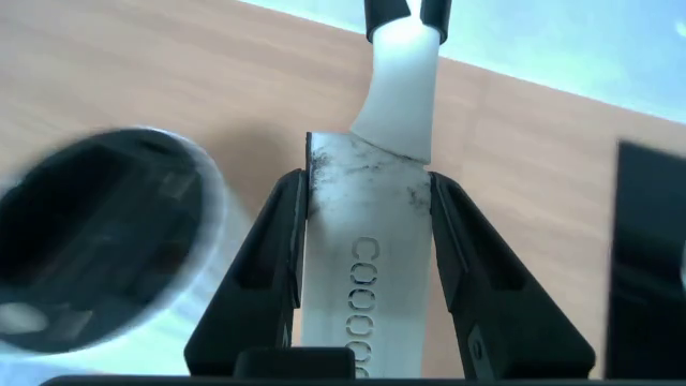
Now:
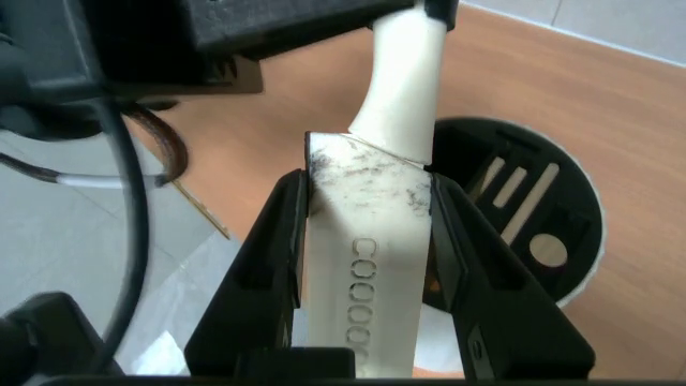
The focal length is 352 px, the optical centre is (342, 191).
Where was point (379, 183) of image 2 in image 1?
moved
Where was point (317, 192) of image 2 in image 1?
moved
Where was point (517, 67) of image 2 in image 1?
[277, 59]
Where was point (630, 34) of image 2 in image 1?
[364, 22]
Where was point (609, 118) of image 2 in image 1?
[351, 100]
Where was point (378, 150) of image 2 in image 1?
moved
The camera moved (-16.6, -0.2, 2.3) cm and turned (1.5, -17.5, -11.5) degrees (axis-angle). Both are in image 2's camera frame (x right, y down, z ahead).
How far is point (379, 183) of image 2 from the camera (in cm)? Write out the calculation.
Match in image 1: it moved, so can't triangulate
Depth by eye ~ 13.5 cm
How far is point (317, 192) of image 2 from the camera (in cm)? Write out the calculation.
Match in image 1: it moved, so can't triangulate
Depth by eye ~ 13.6 cm
